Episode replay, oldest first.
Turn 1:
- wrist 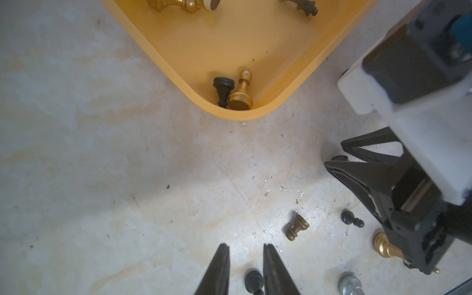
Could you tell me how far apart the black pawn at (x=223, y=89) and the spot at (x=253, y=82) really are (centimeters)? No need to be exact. Roughly 4 cm in a straight line.
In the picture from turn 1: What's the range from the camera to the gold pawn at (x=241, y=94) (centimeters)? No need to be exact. Somewhere near 15 cm.
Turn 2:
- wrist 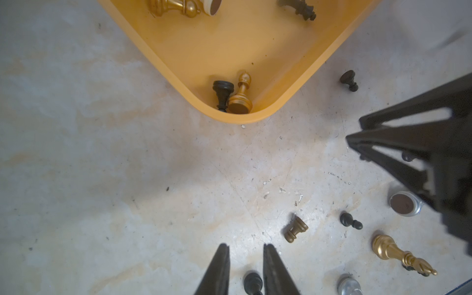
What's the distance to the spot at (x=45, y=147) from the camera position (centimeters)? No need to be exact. That's 14 cm.
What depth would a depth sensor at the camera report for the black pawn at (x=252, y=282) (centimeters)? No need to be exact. Roughly 18 cm from the viewpoint.
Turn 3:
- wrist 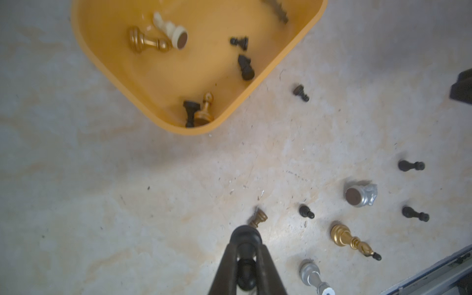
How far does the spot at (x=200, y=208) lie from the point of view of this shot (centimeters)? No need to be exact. I'd say 21 cm.
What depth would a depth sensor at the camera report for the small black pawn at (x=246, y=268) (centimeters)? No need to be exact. Looks like 9 cm.
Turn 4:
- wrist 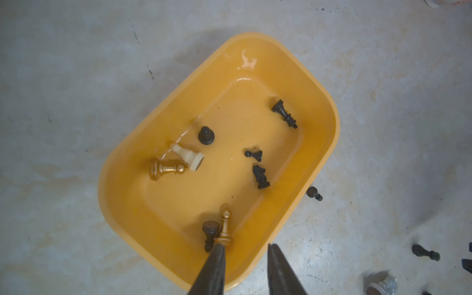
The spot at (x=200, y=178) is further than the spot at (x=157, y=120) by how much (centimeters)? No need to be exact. Looks like 5 cm.
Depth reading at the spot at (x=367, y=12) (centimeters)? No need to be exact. Somewhere near 31 cm.
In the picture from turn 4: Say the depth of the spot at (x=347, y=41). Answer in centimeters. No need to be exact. Around 30 cm.
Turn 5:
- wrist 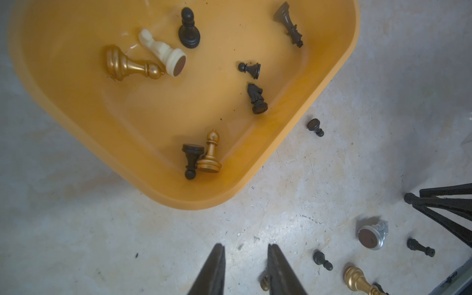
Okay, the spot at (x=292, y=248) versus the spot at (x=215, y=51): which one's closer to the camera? The spot at (x=215, y=51) is nearer the lens.
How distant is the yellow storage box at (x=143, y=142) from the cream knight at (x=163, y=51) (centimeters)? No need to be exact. Best guess: 8 cm.
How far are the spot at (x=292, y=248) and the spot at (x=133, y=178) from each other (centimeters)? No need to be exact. Straight line: 19 cm.
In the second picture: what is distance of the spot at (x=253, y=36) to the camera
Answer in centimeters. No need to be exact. 18 cm from the camera.
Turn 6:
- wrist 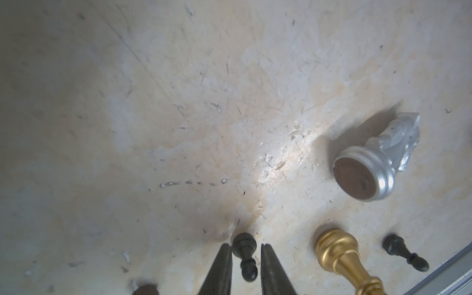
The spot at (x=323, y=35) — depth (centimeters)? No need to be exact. 8 cm, roughly.
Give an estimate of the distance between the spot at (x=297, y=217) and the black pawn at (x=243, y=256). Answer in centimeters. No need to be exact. Straight line: 4 cm.
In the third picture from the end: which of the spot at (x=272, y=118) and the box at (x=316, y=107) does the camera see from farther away The spot at (x=272, y=118) is more distant.
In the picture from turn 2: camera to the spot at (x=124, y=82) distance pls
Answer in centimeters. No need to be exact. The spot at (x=124, y=82) sits about 16 cm away.
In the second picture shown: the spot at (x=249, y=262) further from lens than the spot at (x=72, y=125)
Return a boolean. true
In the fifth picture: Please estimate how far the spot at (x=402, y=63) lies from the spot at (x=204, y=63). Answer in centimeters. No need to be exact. They're about 31 cm apart.
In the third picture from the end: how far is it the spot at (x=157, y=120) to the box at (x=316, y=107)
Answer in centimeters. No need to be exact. It's about 19 cm.
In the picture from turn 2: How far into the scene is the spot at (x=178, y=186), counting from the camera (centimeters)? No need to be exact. Roughly 17 cm from the viewpoint.
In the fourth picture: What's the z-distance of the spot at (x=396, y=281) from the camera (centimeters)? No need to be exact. Roughly 26 cm from the viewpoint.
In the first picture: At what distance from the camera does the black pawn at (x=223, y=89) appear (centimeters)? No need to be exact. Somewhere near 16 cm.
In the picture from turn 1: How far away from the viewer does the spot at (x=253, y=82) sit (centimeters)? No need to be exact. Depth: 18 cm.
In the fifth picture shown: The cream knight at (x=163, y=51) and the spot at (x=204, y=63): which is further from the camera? I think the spot at (x=204, y=63).
